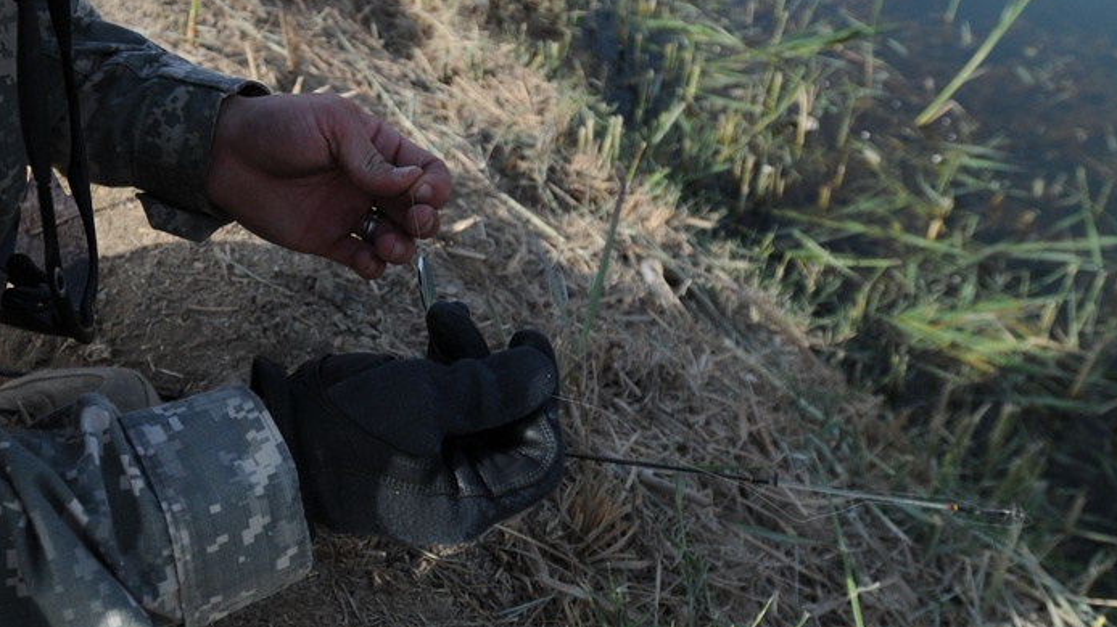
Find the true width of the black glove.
The span of the black glove from edge to edge is 110 millimetres.

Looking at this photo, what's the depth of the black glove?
Looking through the camera, the black glove is about 609 millimetres away.

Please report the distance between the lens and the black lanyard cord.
Along the camera's viewing axis, the black lanyard cord is 646 millimetres out.

